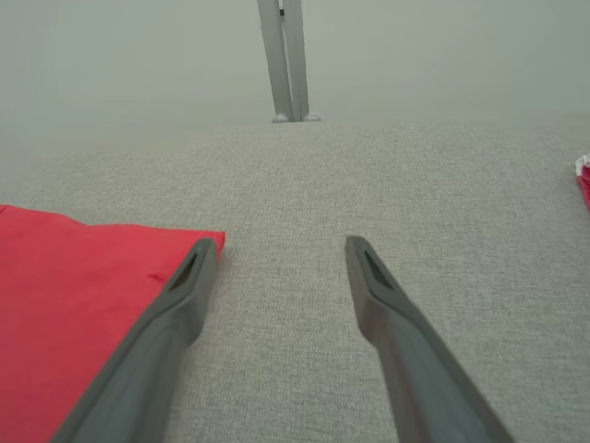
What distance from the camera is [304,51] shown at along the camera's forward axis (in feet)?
2.02

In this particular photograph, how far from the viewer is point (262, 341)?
0.643ft

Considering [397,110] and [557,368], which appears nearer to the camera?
[557,368]

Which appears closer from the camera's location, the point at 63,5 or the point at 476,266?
the point at 476,266

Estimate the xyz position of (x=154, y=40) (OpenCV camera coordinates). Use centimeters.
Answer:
(-28.6, -37.0, 63.7)

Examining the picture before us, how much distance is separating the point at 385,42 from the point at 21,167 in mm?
607

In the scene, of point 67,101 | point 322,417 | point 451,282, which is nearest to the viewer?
point 322,417

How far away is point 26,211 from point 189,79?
1.729ft

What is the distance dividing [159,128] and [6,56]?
0.39 m

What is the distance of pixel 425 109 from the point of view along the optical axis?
0.66 meters

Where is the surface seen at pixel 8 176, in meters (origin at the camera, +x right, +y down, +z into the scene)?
(-0.371, -0.058, 0.388)

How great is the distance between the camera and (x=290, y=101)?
27.23 inches

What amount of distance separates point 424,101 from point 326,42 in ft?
0.72

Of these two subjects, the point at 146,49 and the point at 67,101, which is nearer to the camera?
the point at 146,49

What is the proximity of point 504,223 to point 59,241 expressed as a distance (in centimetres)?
32.6

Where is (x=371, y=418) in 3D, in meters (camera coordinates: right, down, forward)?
(0.038, 0.098, 0.166)

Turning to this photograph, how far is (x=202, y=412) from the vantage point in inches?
6.84

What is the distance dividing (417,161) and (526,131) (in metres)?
0.13

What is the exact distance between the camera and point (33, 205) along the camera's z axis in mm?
326

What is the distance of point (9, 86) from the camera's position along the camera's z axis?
747 mm

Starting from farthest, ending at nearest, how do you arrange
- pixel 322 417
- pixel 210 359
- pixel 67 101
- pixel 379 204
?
pixel 67 101
pixel 379 204
pixel 210 359
pixel 322 417

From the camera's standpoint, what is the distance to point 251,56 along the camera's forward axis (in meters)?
0.64

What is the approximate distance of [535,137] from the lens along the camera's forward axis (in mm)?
329
